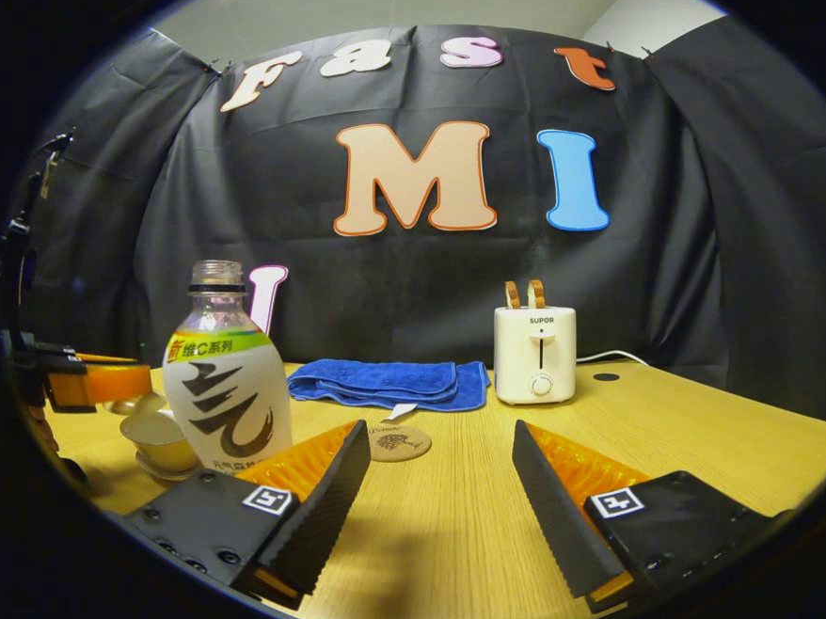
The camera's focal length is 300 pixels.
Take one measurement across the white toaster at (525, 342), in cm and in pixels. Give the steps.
Real size: about 13.0 cm
Endpoints: (494, 342), (577, 342)
Apparent size = 577 - 494 = 83 px
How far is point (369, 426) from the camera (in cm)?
36.6
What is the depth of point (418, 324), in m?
0.729
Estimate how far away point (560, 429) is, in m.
0.349
